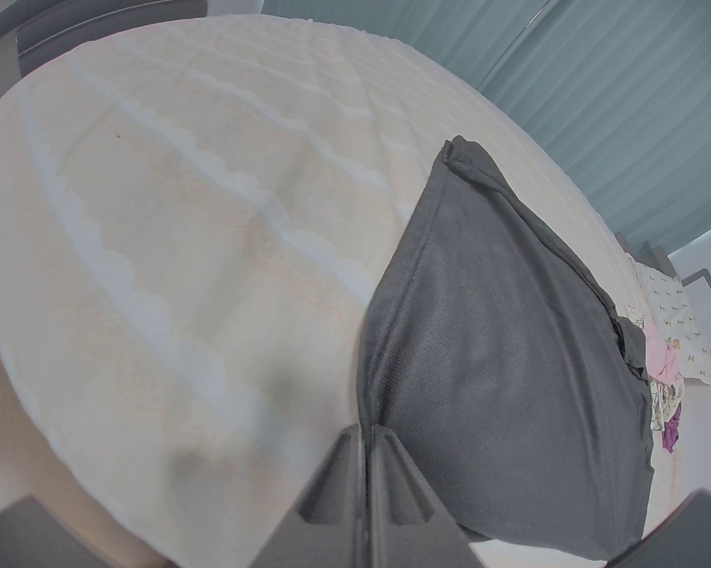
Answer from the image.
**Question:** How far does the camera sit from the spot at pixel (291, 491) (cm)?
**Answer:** 6.7 cm

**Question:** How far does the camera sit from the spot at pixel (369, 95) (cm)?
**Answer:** 24.5 cm

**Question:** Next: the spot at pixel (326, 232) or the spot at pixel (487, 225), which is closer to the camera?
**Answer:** the spot at pixel (326, 232)

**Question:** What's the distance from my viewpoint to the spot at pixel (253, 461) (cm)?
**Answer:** 6.8 cm

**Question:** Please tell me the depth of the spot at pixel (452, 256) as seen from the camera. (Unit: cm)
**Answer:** 17.3 cm

